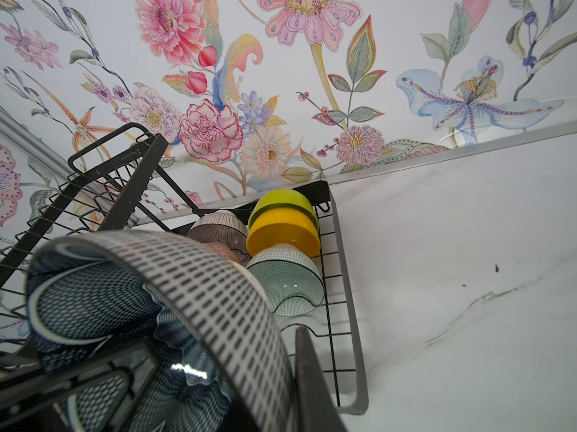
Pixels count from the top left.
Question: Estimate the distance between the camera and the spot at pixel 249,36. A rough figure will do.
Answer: 0.36 m

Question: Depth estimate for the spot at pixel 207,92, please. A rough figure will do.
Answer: 0.44 m

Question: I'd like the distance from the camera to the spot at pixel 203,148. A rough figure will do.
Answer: 0.54 m

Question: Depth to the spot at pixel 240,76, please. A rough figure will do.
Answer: 0.41 m

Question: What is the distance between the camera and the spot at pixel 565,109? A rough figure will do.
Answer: 0.38 m

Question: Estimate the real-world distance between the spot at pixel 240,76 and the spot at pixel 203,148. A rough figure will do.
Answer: 0.18 m

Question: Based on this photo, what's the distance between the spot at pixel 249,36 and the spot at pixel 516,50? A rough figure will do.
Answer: 0.38 m

